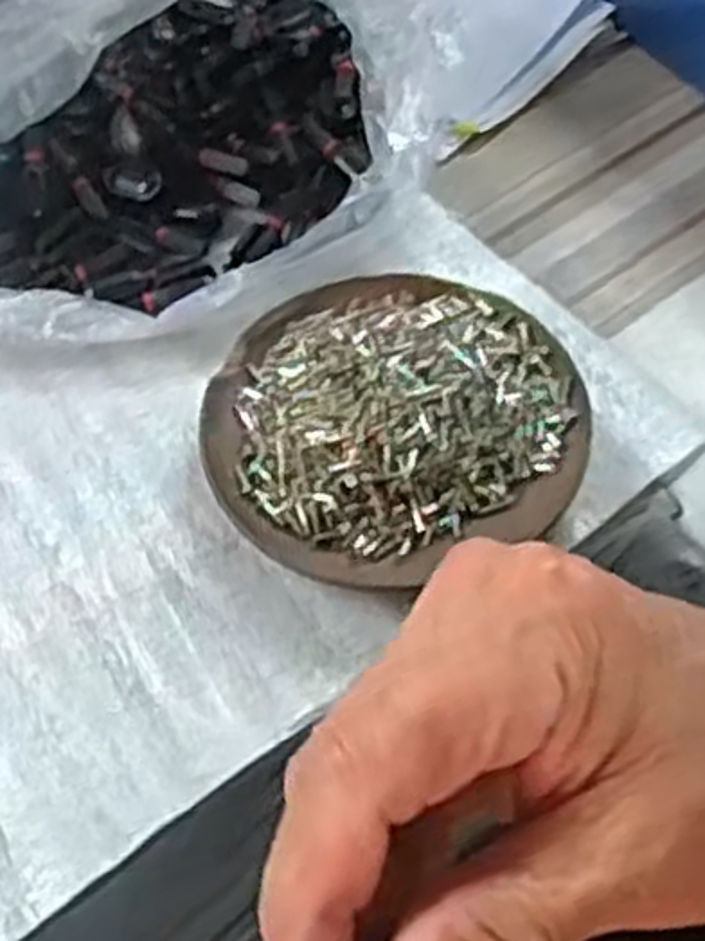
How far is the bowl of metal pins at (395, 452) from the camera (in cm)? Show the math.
Opposite edges: (198, 432), (592, 432)
True size ~ 12.1 cm
Size in pixels = 592 - 198 = 394 px
Focal length ~ 1250 px
Distance = focal length * true size / size in pixels = 1250 * 12.1 / 394 = 38.4 cm
